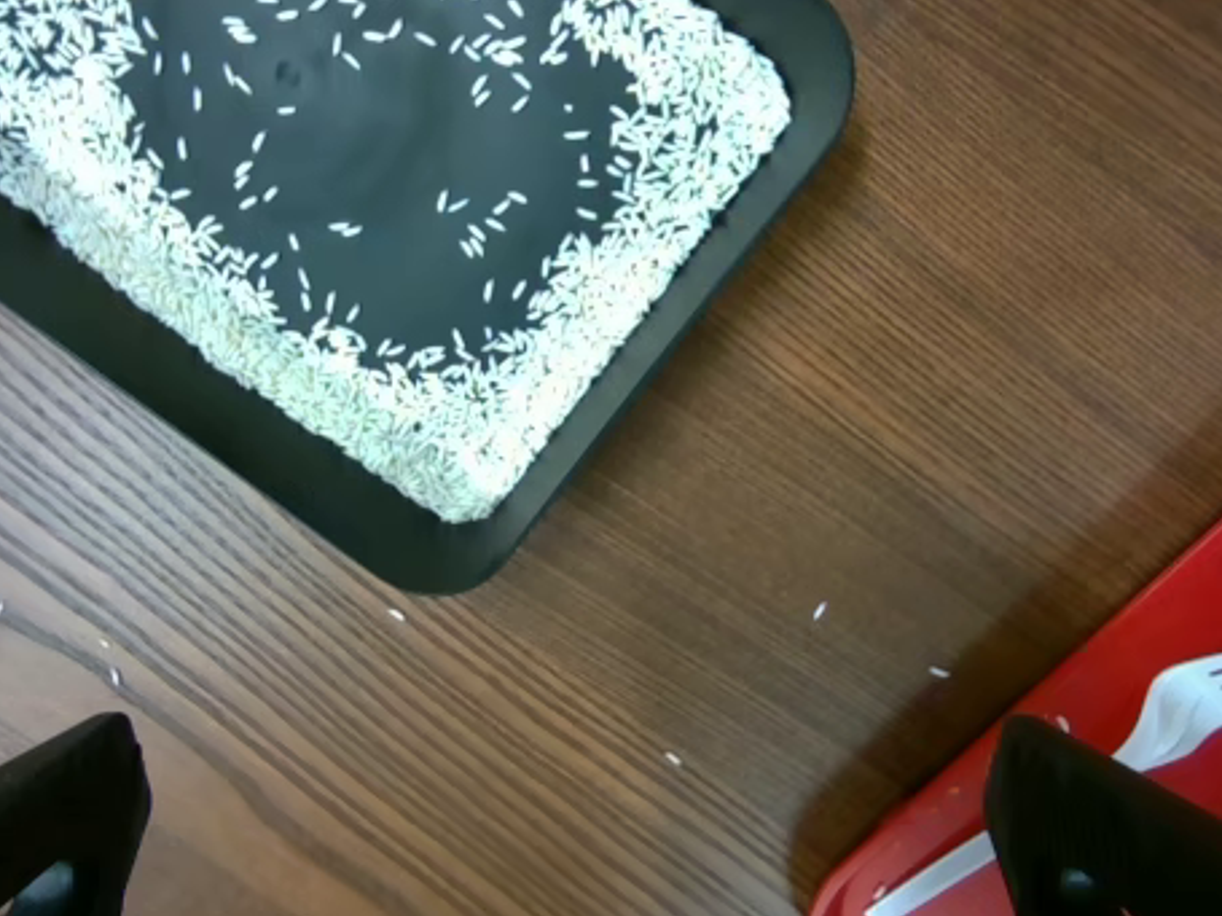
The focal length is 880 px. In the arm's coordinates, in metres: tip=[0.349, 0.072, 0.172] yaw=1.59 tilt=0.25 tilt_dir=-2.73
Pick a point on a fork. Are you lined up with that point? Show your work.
Fork: pixel (1212, 691)
Spot straight below the gripper: (627, 430)
Error right in the picture: about 0.183 m
Error up in the picture: about -0.077 m
Picture right, in the arm's axes = (cos(yaw), sin(yaw)) = (cos(1.59), sin(1.59)) = (-0.019, 1.000)
Picture up, in the arm's axes = (-sin(yaw), cos(yaw)) = (-1.000, -0.019)
Move = error right * picture right + error up * picture up = 0.183 * (-0.019, 1.000) + (-0.077) * (-1.000, -0.019) = (0.074, 0.184) m
Target = tip + move = (0.349, 0.072) + (0.074, 0.184) = (0.423, 0.256) m
Length of the move = sqrt(0.074^2 + 0.184^2) = 0.198 m
Lined up (within 0.02 m)? 0.198 >= 0.02, so no
